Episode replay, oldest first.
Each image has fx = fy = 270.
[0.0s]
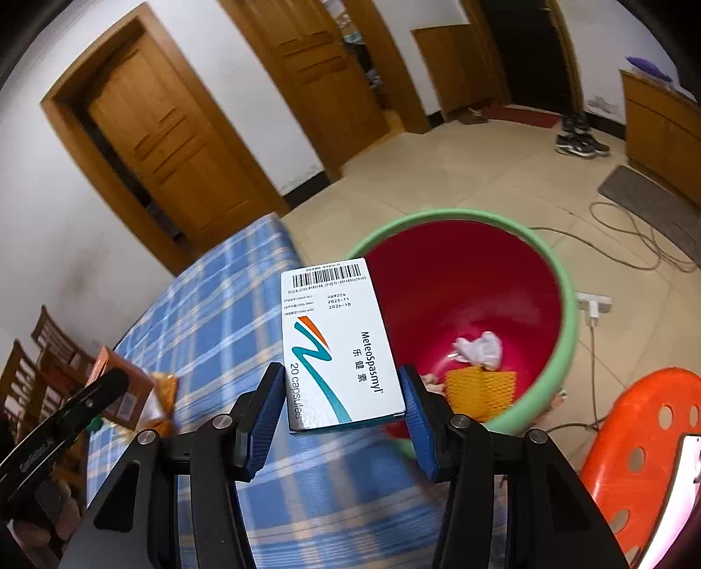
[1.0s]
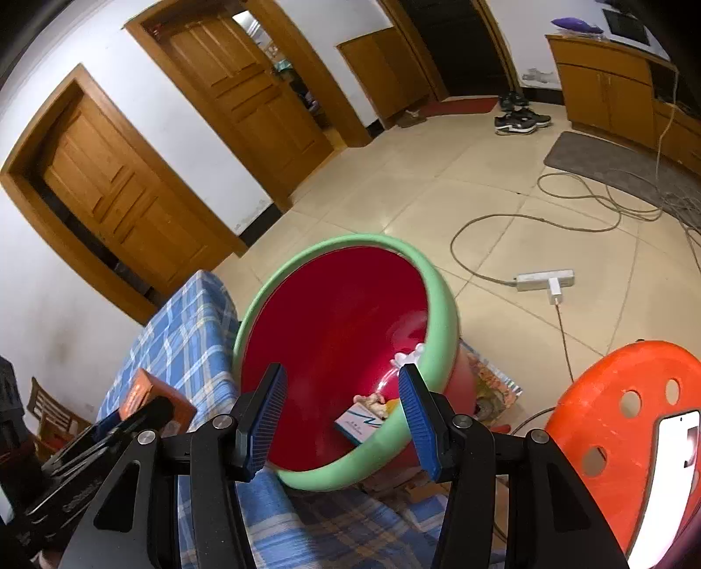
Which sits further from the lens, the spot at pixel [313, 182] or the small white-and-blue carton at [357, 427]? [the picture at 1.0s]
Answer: the spot at pixel [313, 182]
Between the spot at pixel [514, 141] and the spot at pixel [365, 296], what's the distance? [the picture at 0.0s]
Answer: approximately 189.1 cm
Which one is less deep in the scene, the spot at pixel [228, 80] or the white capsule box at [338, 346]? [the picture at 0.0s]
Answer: the white capsule box at [338, 346]
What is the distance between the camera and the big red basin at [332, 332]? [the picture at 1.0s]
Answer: approximately 37.5 cm
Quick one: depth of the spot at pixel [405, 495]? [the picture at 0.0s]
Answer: approximately 11.9 cm
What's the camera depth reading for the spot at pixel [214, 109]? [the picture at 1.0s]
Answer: approximately 128.5 cm
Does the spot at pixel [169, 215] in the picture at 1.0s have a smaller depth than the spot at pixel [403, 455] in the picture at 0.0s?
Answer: nope
